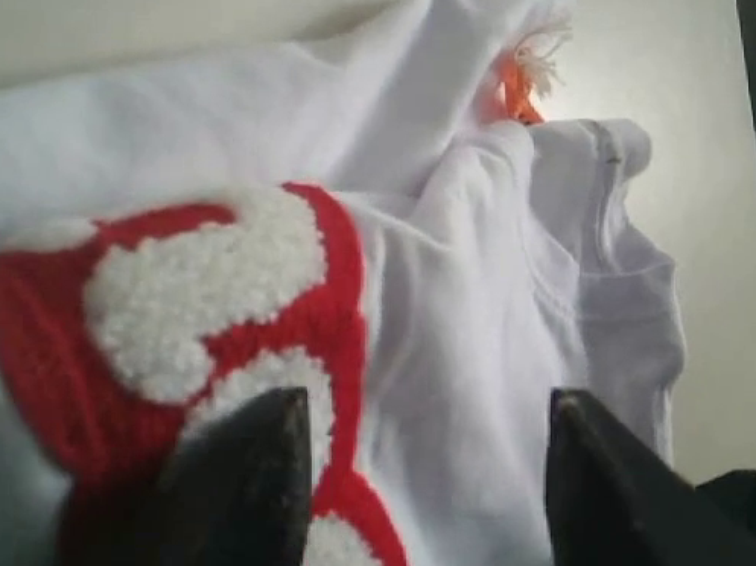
<question>At which pixel can you see the logo, and how far away, in m? Return JSON.</question>
<answer>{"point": [198, 308], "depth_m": 0.10}</answer>
